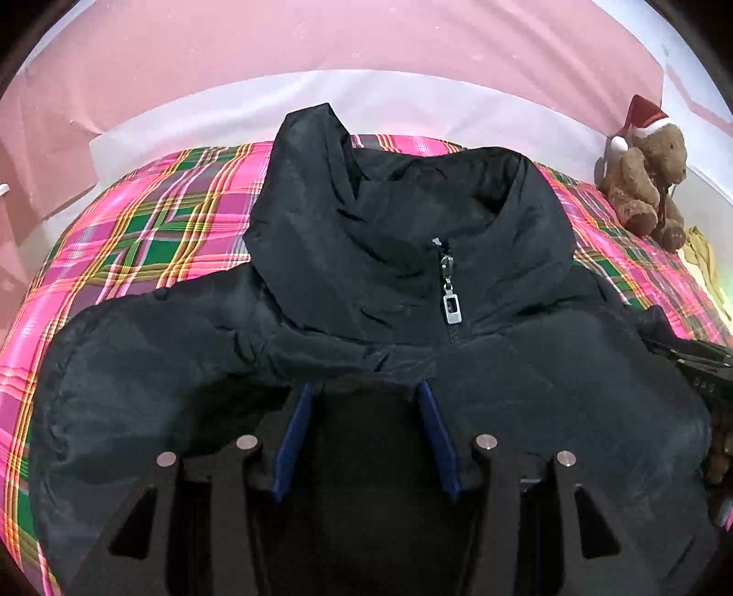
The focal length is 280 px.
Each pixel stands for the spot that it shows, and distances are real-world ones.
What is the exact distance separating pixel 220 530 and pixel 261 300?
0.397ft

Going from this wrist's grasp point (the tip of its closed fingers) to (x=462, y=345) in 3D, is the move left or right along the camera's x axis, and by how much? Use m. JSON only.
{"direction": "right", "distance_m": 0.055}

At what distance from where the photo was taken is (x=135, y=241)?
0.236 meters

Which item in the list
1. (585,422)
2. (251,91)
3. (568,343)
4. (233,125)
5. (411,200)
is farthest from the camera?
(233,125)

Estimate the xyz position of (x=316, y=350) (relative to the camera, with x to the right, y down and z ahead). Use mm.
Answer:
(-22, 17, 137)

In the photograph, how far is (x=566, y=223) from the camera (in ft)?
0.641

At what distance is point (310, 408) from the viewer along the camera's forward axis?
0.111 metres

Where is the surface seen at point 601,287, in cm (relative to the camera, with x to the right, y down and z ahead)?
(21.1, -2.4, 18.2)

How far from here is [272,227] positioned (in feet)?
0.544

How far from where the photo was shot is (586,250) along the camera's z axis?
0.998 feet

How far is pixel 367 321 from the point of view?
0.491 feet

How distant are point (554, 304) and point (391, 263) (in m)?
0.118

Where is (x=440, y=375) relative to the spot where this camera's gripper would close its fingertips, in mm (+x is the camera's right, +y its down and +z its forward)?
(39, -5, 4)

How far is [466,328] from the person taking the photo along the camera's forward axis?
0.503 feet

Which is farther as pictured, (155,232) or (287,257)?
(155,232)

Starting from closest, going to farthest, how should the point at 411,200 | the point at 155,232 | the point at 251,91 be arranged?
the point at 411,200 → the point at 155,232 → the point at 251,91

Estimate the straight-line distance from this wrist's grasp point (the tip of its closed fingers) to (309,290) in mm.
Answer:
59

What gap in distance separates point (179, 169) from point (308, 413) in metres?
0.493

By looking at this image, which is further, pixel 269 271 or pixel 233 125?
pixel 233 125

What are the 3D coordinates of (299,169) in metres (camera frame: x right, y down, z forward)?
(-0.046, -0.107, 0.185)

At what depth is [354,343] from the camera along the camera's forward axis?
14.2 cm

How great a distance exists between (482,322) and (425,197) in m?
0.108

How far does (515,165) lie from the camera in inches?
8.65

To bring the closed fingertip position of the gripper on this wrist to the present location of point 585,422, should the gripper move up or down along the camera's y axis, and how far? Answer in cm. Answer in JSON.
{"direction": "down", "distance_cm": 2.5}

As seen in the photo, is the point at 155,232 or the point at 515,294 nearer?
the point at 515,294

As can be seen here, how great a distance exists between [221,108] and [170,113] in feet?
0.414

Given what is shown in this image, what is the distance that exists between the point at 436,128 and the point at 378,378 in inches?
23.03
